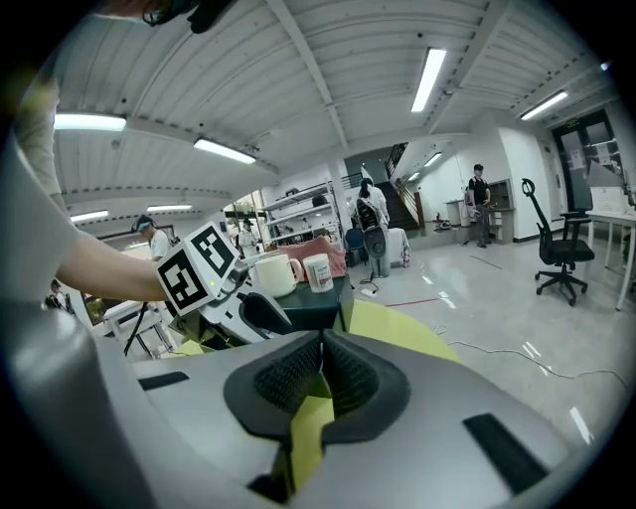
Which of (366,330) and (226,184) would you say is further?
(226,184)

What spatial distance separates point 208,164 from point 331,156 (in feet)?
9.78

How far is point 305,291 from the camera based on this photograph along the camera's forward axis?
13.98 inches

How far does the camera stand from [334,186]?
3677 millimetres

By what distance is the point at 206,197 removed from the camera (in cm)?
383.0

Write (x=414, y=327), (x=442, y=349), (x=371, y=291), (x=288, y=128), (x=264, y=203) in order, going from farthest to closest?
(x=264, y=203)
(x=288, y=128)
(x=371, y=291)
(x=414, y=327)
(x=442, y=349)

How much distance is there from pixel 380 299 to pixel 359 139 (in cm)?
378.1

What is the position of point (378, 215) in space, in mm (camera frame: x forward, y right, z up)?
(2067, 838, 613)

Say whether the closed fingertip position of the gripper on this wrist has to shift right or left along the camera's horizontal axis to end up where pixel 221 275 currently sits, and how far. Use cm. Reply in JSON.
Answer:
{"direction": "left", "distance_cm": 10.3}

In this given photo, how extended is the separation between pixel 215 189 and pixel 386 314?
5438mm

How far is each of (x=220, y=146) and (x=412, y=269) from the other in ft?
12.51

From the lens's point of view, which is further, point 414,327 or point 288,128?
point 288,128

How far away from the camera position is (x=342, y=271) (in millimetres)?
2035

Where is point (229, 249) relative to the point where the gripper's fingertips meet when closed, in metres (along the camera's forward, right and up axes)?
(0.077, -0.115, 0.064)

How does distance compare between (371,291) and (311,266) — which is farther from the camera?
(371,291)

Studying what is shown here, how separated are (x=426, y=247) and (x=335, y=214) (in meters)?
2.54

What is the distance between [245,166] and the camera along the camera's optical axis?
3.30 m

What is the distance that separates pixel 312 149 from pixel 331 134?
0.69 meters

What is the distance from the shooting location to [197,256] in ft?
0.42

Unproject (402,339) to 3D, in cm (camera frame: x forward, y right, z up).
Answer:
(23.2, 14.8, -14.7)

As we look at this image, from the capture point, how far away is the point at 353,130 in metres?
2.81

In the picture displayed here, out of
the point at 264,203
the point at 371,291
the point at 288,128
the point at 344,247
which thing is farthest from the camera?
the point at 264,203

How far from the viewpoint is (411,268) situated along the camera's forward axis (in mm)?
2462

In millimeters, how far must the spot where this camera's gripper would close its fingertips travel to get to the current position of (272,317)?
163

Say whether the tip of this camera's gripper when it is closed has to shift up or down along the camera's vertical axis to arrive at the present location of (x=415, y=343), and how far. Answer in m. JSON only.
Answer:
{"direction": "down", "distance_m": 0.094}

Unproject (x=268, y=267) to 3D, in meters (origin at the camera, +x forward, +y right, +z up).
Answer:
(0.340, -0.119, -0.024)

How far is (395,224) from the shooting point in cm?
503.6
